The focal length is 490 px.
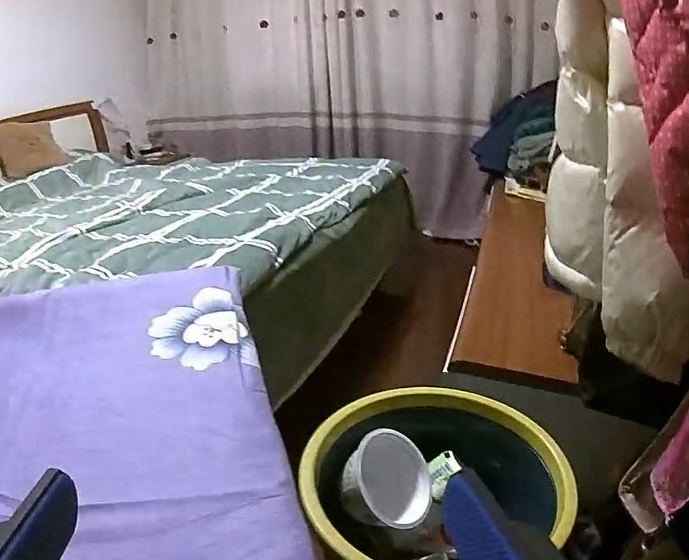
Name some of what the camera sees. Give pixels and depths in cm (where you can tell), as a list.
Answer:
- green-printed wrapper (442, 465)
- purple flowered cloth (74, 429): 32.4 cm
- white plastic cup (387, 481): 40.1 cm
- wooden cabinet (510, 302): 94.9 cm

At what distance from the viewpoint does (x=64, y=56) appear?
259.9 cm

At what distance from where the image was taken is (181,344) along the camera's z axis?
0.44 metres

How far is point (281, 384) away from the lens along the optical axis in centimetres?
118.6

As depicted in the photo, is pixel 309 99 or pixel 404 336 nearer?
pixel 404 336

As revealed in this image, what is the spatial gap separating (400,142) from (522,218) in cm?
158.6

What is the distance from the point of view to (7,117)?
89.91 inches

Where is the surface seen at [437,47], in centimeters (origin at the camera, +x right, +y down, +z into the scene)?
(61.3, -143.0, 272.3)

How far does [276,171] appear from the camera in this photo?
2151 millimetres

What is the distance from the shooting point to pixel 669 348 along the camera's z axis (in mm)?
333

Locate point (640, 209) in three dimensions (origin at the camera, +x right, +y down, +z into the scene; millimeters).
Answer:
(241, -63, 338)

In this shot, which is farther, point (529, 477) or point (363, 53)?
point (363, 53)

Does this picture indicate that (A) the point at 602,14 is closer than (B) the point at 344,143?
Yes

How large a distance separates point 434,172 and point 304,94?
992 mm

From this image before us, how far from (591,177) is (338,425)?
329 millimetres

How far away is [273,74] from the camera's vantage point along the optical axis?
3.10 m

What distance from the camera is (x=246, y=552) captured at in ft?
0.77

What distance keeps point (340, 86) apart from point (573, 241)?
9.271 feet
